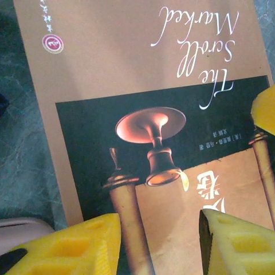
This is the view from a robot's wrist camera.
### Looking at this frame, how far are the fingertips from the brown book at x=150, y=68?
7.2 cm

